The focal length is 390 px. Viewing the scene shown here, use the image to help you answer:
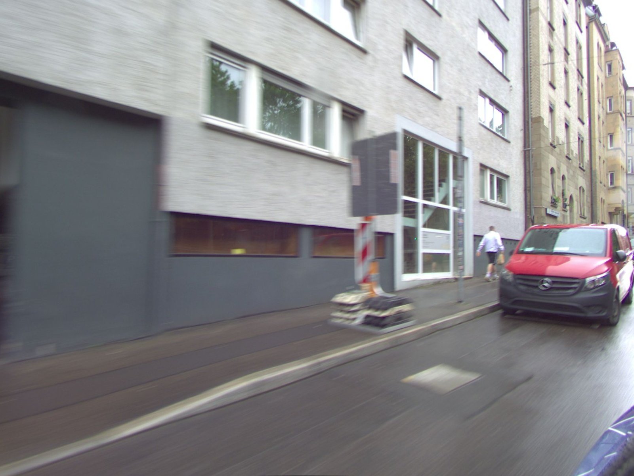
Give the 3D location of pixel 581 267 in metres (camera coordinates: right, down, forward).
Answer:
(4.59, 0.50, 7.00)

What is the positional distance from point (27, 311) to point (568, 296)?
8109 millimetres

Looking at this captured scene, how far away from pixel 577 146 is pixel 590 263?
77.3 ft

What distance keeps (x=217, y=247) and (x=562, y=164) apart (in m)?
23.4

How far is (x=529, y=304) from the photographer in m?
7.39

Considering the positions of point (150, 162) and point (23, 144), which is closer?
point (23, 144)

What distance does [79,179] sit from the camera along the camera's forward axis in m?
4.97

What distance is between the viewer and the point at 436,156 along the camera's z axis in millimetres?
14821

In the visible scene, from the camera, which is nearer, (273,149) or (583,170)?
(273,149)

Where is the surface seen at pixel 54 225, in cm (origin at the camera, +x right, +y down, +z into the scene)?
(-326, -15, 476)

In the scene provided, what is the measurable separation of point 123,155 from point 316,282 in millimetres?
4402

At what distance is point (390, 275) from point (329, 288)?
240cm

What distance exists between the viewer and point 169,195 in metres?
5.87

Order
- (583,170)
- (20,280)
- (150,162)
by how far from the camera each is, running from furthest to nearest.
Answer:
(583,170) → (150,162) → (20,280)

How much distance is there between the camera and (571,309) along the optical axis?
698cm

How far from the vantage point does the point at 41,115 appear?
467 cm

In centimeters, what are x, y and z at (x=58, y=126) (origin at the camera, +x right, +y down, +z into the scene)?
(-324, -134, 480)

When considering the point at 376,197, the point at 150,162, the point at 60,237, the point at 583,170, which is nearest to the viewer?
the point at 60,237

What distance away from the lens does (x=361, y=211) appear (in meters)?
6.60

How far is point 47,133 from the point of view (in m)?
4.71

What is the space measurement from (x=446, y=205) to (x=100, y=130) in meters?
10.4

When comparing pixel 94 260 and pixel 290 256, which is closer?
pixel 94 260

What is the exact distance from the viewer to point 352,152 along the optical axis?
6714 millimetres
